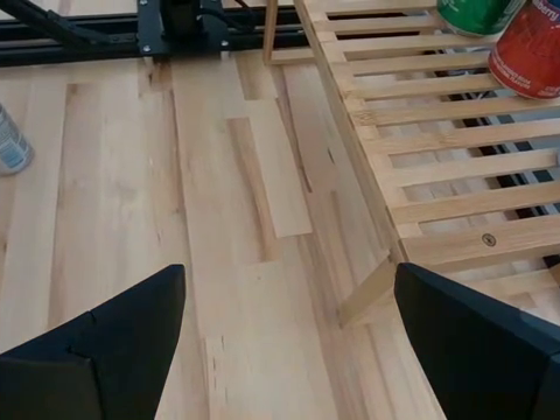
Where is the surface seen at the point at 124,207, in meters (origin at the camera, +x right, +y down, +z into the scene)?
(-0.171, -0.003, 0.405)

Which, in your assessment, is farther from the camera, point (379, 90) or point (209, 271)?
point (209, 271)

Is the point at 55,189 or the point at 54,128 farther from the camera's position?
the point at 54,128

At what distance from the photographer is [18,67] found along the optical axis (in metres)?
0.487

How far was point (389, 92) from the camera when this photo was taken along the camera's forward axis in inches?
11.71

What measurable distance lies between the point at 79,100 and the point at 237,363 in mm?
379

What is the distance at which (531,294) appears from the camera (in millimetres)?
412

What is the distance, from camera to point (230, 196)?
1.404 feet

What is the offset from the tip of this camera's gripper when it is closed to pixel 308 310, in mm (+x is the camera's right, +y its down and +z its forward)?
(23, 81, 265)

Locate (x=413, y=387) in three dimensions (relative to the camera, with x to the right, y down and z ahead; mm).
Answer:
(122, 164, 352)

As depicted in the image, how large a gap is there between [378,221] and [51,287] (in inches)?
12.25

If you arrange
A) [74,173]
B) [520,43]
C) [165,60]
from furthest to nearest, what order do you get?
[165,60] → [74,173] → [520,43]

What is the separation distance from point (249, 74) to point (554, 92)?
1.171 ft

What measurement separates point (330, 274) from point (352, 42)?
222mm

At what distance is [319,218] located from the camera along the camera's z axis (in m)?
0.428

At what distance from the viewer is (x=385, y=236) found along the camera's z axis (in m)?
0.250

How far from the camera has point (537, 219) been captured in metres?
0.255

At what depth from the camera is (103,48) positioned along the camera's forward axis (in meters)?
0.497

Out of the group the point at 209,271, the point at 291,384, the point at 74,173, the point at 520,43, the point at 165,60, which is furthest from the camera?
the point at 165,60

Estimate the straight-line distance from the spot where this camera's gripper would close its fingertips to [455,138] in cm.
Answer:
22.3

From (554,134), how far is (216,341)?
324mm

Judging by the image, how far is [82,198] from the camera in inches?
15.88

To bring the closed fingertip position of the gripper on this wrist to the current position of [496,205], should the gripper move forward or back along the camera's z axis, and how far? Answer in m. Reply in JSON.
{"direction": "forward", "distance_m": 0.146}

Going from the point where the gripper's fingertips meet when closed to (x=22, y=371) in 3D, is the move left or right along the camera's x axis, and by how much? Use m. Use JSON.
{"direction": "left", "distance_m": 0.035}

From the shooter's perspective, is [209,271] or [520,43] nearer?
[520,43]

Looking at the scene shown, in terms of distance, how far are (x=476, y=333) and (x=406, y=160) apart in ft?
0.739

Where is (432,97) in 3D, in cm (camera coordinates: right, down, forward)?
(12.2, -9.1, 31.1)
